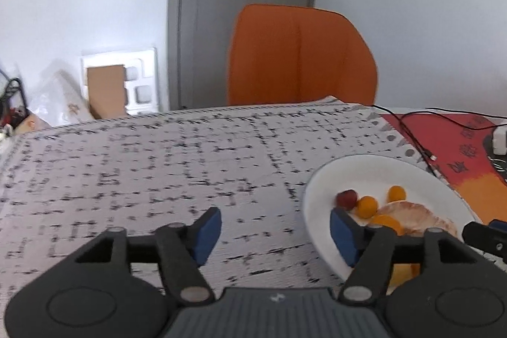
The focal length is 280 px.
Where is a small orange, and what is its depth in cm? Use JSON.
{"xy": [367, 207], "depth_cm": 27.7}
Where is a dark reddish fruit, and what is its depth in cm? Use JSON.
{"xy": [346, 198], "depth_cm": 28.4}
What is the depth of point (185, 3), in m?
1.326
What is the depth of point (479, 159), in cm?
46.0
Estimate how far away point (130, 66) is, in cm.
138.6
